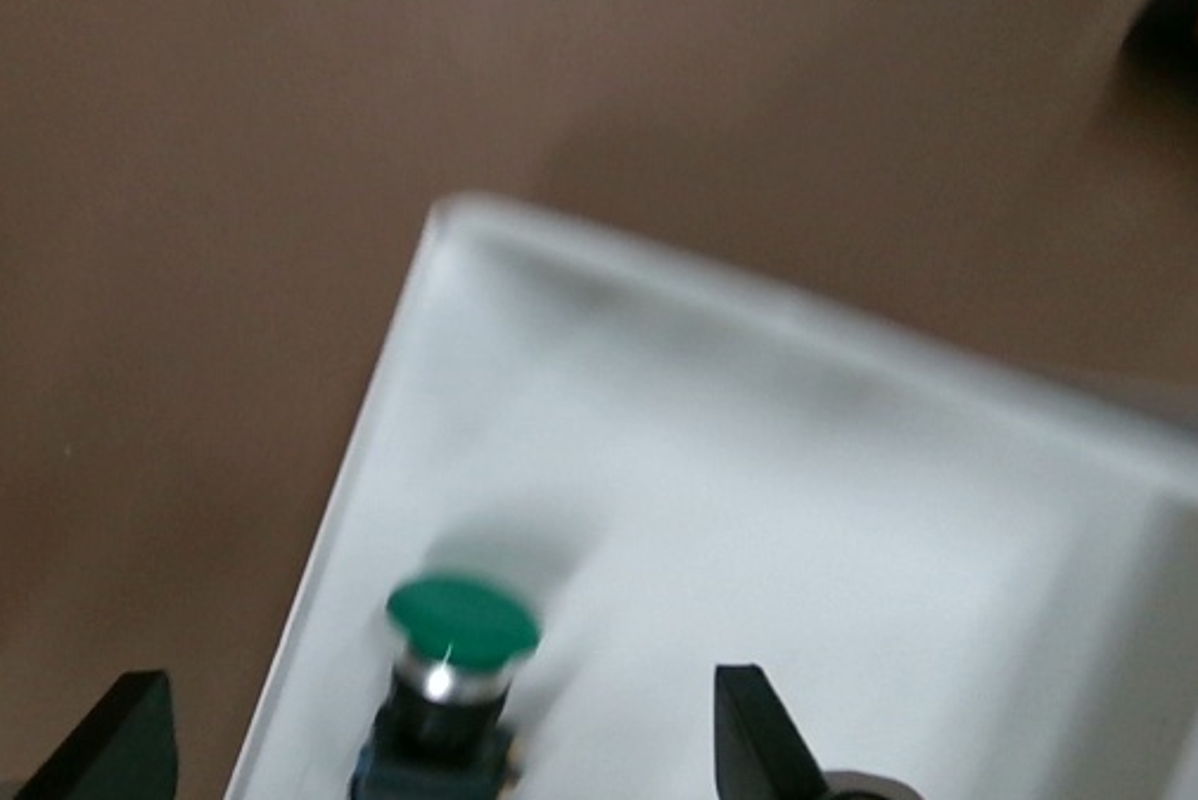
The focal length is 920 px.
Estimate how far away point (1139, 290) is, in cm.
33.3
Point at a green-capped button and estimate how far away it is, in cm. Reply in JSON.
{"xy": [463, 623], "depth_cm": 28.3}
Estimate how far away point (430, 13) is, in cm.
30.4
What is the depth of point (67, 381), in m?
0.31
